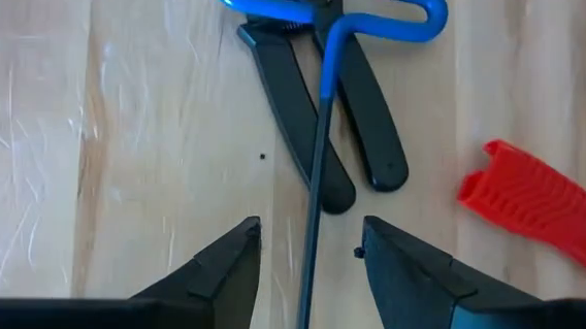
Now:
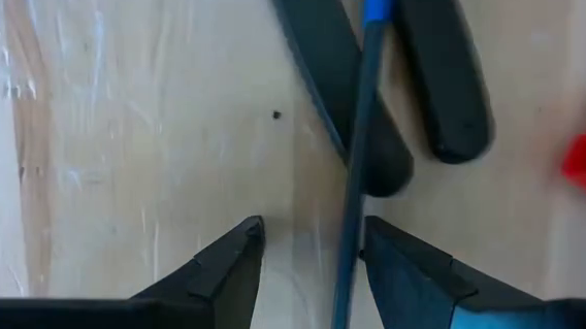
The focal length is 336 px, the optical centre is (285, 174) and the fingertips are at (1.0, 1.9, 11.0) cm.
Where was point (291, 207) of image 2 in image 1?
[271, 222]
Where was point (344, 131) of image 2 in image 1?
[307, 166]
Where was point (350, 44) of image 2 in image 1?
[310, 111]
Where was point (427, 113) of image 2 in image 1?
[363, 157]
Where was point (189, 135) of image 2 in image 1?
[201, 168]
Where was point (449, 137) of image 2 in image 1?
[378, 173]
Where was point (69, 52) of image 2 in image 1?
[124, 109]
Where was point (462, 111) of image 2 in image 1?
[385, 154]
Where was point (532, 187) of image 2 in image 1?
[438, 211]
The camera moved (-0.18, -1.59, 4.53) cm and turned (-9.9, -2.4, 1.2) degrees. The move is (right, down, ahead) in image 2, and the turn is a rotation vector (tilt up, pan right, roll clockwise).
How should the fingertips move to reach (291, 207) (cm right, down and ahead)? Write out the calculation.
In image 1: (271, 222)
Lens distortion: small
Without the rotation = (271, 222) rotated by (9.9, 2.4, -1.2) degrees = (286, 164)
Parallax in y = 164 − 207 = -43 px
Pixels from centre = 164 − 174 = -10 px
Depth = (focal length × move down − pixels from centre × move ahead) ÷ parallax = (336 × (-1.59) − (-10) × 4.53) ÷ (-43) = (-534.24 − (-45.3)) ÷ (-43) = -488.94 ÷ (-43) = 11.4 cm
Right of the camera = (x − centre x) × depth ÷ focal length = (291 − 285) × 11.4 ÷ 336 = 0.2 cm
Down from the camera = (y − centre y) × depth ÷ focal length = (207 − 174) × 11.4 ÷ 336 = 1.1 cm
From the fingertips = (right, down, depth) − fingertips = (0.2, 1.1, 11.4) − (1.0, 1.9, 11.0) = (-0.8, -0.8, 0.4) cm
Would the fingertips close on that exact spot? maybe
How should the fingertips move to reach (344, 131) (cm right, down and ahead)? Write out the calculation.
In image 1: (307, 166)
Lens distortion: small
Without the rotation = (307, 166) rotated by (9.9, 2.4, -1.2) degrees = (321, 106)
Parallax in y = 106 − 131 = -25 px
Pixels from centre = 106 − 174 = -68 px
Depth = (focal length × move down − pixels from centre × move ahead) ÷ parallax = (336 × (-1.59) − (-68) × 4.53) ÷ (-25) = (-534.24 − (-308.04)) ÷ (-25) = -226.2 ÷ (-25) = 9.0 cm
Right of the camera = (x − centre x) × depth ÷ focal length = (344 − 285) × 9.0 ÷ 336 = 1.6 cm
Down from the camera = (y − centre y) × depth ÷ focal length = (131 − 174) × 9.0 ÷ 336 = -1.2 cm
From the fingertips = (right, down, depth) − fingertips = (1.6, -1.2, 9.0) − (1.0, 1.9, 11.0) = (0.6, -3.1, -2.0) cm
Would the fingertips close on that exact spot? no
